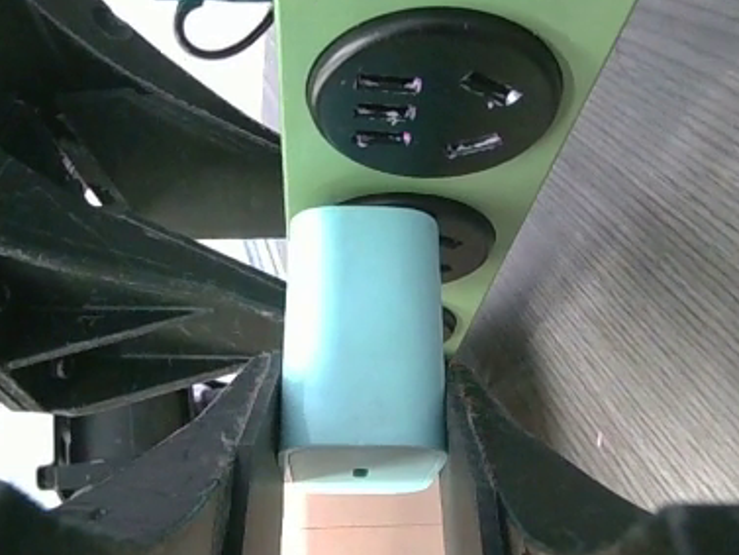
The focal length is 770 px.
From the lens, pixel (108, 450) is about 41.3 centimetres away.
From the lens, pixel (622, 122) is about 17.6 centimetres away.
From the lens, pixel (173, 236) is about 16.2 centimetres away.
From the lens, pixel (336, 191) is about 13.1 centimetres away.
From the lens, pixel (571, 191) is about 19.8 centimetres away.
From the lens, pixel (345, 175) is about 12.7 centimetres away.
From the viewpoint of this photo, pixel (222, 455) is 9.3 centimetres away.
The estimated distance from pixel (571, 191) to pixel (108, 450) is 31.1 centimetres.
